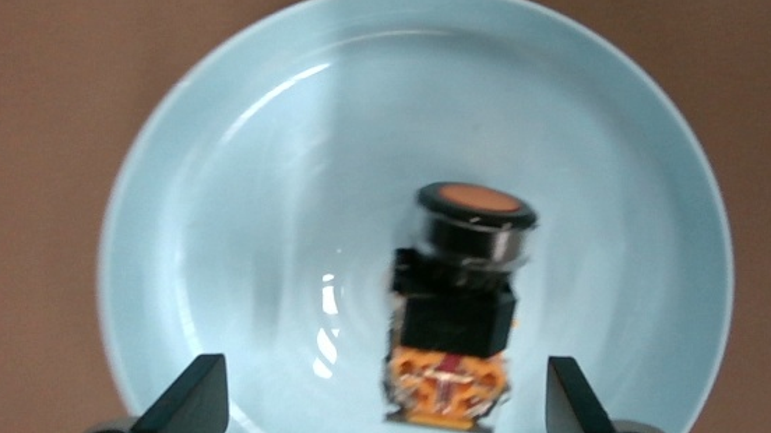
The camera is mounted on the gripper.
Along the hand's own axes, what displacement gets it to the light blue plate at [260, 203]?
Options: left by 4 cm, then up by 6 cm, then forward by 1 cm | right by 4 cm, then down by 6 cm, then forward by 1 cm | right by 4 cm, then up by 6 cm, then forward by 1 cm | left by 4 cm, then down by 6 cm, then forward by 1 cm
left by 4 cm, then up by 6 cm, then forward by 1 cm
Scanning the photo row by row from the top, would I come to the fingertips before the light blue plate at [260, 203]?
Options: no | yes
no
